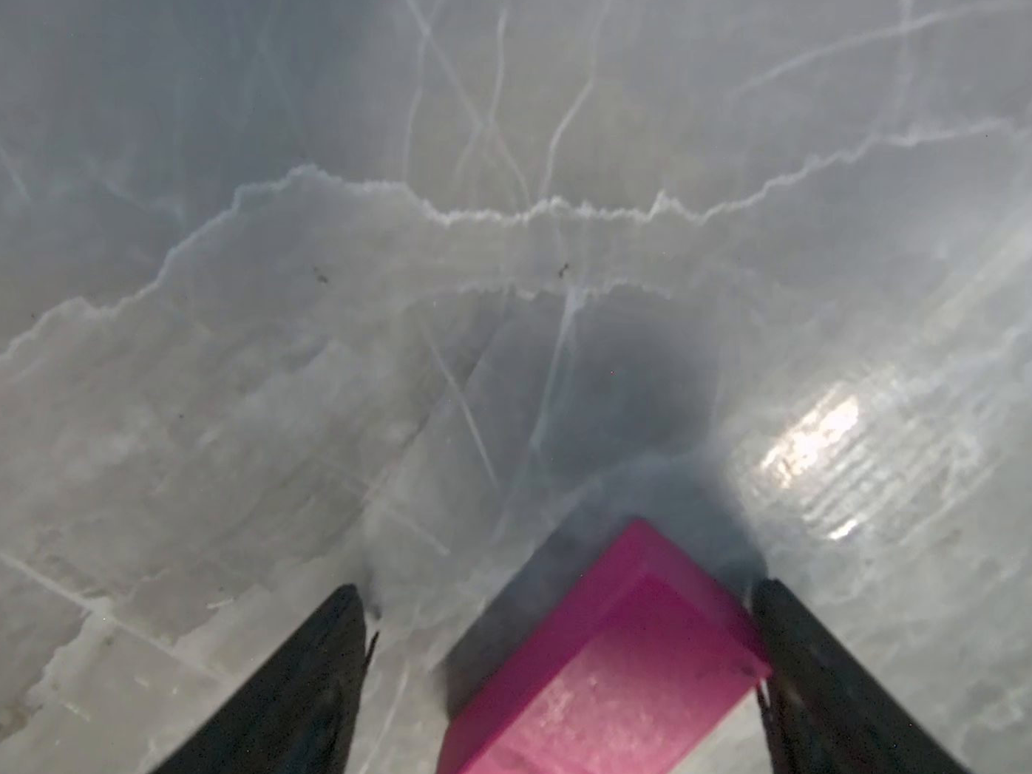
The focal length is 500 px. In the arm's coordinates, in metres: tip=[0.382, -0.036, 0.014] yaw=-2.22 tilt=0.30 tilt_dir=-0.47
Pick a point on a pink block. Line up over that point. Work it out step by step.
Pink block: at (603, 681)
Going straight down, the gripper lands at: (563, 613)
Gap right in the image: about 0.008 m
Gap up in the image: about -0.005 m
Image right, in the arm's axes = (cos(yaw), sin(yaw)) = (cos(-2.22), sin(-2.22)) = (-0.605, -0.797)
Image up, in the arm's axes = (-sin(yaw), cos(yaw)) = (0.797, -0.605)
Move = gap right * image right + gap up * image up = 0.008 * (-0.605, -0.797) + (-0.005) * (0.797, -0.605) = (-0.009, -0.003) m
Goal = tip + move = (0.382, -0.036) + (-0.009, -0.003) = (0.373, -0.039) m
Distance to move = sqrt((-0.009)^2 + (-0.003)^2) = 0.009 m
Lined up to begin with (within 0.02 m)? 0.009 < 0.02, so yes
